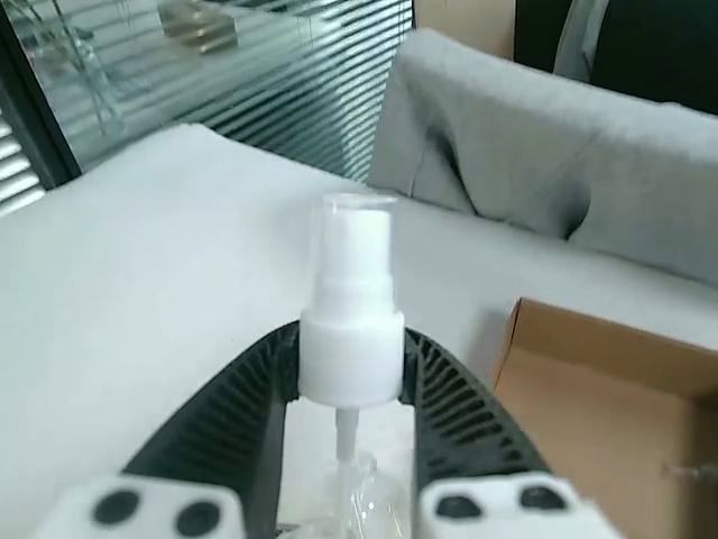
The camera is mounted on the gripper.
Find the distance between the point at (x=7, y=408) and the camera.
From the lens, the point at (x=7, y=408) is about 14.9 inches away.
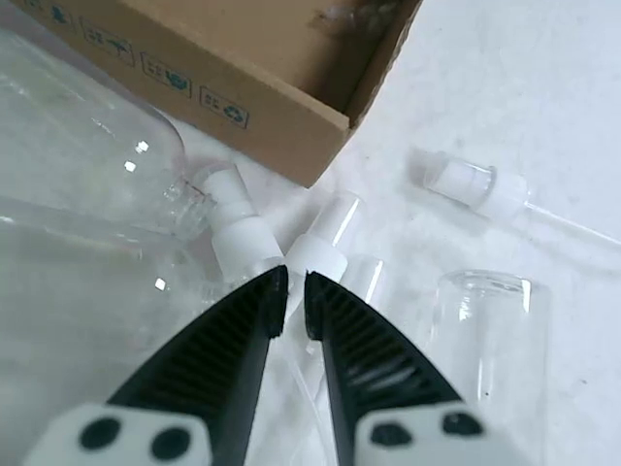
Find the distance between the point at (x=245, y=169) and the camera.
From the lens, the point at (x=245, y=169) is about 7.0 inches away.
